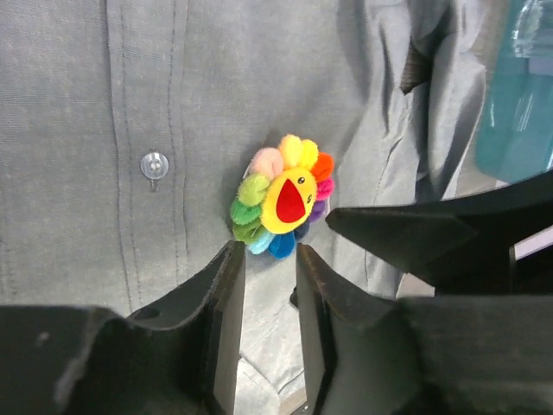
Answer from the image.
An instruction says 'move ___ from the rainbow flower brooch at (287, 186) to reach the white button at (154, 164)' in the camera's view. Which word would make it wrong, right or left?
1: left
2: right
2

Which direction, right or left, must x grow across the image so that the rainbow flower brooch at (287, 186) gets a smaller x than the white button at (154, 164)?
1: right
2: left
2

